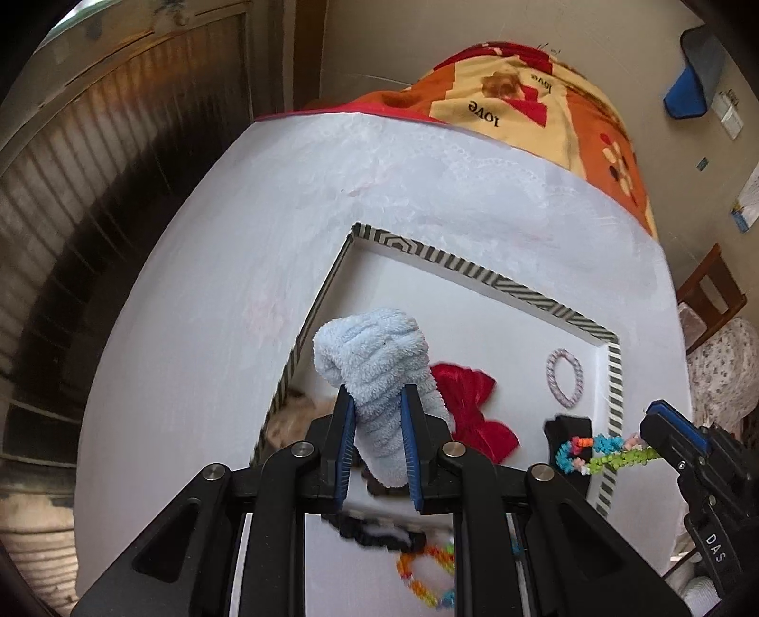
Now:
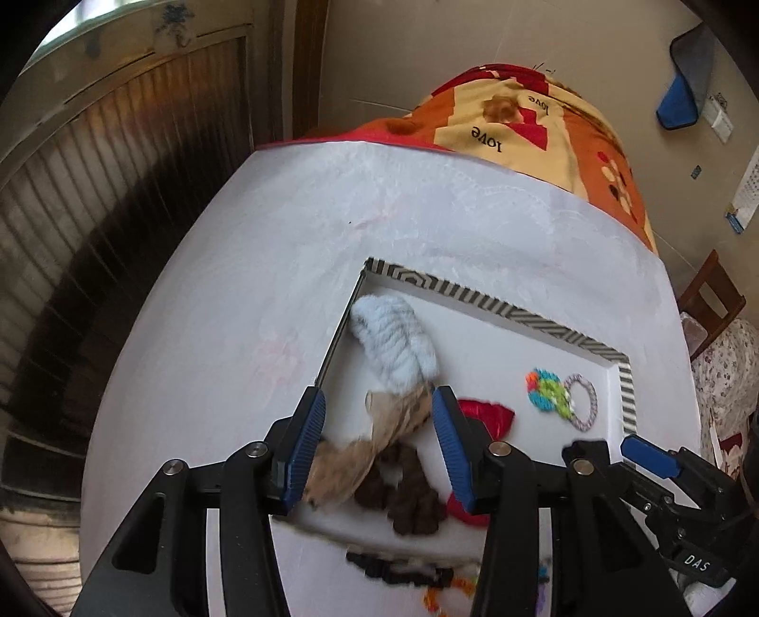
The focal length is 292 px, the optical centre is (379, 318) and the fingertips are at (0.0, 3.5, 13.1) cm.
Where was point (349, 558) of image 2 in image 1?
[324, 517]
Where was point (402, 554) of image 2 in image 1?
[373, 513]
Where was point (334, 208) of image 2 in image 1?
[328, 175]
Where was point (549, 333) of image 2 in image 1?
[535, 305]
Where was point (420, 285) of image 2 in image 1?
[406, 251]
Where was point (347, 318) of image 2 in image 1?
[332, 280]
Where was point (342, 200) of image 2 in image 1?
[336, 168]
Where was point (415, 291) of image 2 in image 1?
[401, 257]
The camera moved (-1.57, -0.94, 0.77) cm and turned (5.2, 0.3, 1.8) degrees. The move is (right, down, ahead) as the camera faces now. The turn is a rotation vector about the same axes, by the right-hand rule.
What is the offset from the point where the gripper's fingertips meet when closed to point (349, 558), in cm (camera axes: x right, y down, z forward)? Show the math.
In image 1: (324, 517)
Lens distortion: too large to triangulate
Estimated depth ≈ 15.3 cm
Right of the camera ≈ -2.1 cm
Down from the camera ≈ 16.8 cm
From the fingertips = (right, down, depth) − fingertips = (-2.1, 16.8, 15.3) − (0.0, 3.5, 13.1) = (-2.1, 13.3, 2.2) cm
Between the fingers? no
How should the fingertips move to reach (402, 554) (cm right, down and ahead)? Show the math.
In image 1: (373, 513)
Lens distortion: too large to triangulate
Estimated depth ≈ 15.7 cm
Right of the camera ≈ 1.6 cm
Down from the camera ≈ 16.7 cm
From the fingertips = (right, down, depth) − fingertips = (1.6, 16.7, 15.7) − (0.0, 3.5, 13.1) = (1.6, 13.2, 2.6) cm
Between the fingers? no
